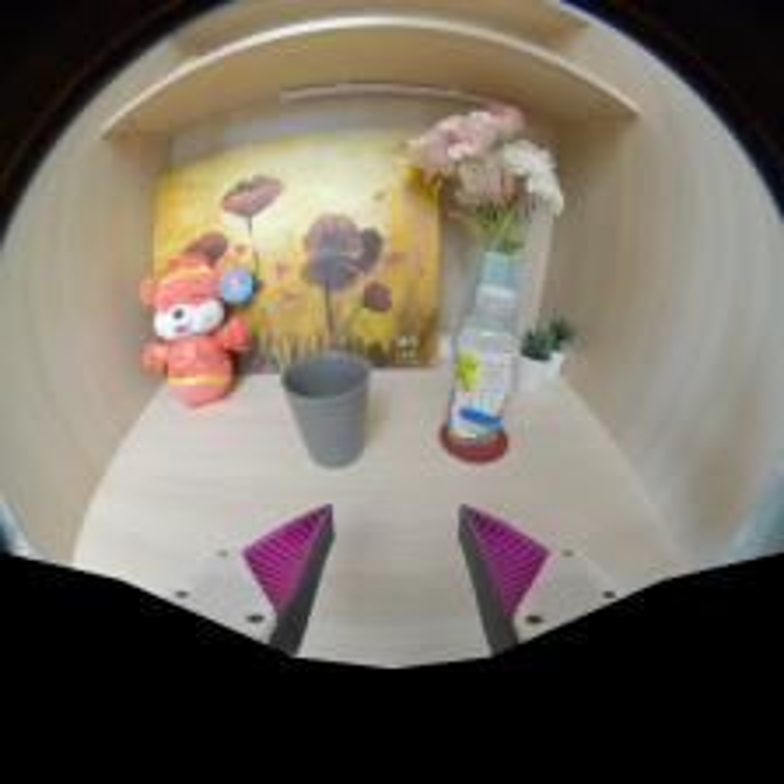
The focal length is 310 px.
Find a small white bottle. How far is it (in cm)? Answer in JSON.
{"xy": [488, 351], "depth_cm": 28.2}
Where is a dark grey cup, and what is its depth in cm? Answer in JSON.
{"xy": [327, 404], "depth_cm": 26.0}
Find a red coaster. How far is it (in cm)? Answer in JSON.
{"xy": [495, 449], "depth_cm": 35.4}
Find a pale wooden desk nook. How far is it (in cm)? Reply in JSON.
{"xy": [183, 484], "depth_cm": 28.6}
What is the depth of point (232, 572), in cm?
8.1
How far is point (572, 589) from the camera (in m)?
0.067
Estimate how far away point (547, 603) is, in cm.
6.4
